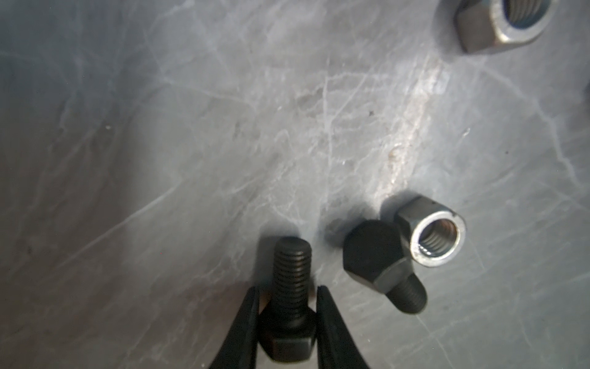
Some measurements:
Determine the distance from the silver nut seen at column 436, row 240 to the short black screw seen at column 292, row 275. Report lengths in inches. 2.5
Please report the distance between the lens and point column 478, row 208. Report lengths in inches. 3.6
I'd like to know the distance between point column 104, row 242 and point column 391, row 131. Report lengths in inches. 5.0
Tell me if the silver nut seen at column 436, row 240 is nearer to the camera than 7 in. (yes/no) yes
If I drew a straight line from point column 478, row 208 to point column 378, row 342, how long would it be in inches? 3.1
distance camera the short black screw seen at column 292, row 275
Report lengths in inches. 3.2
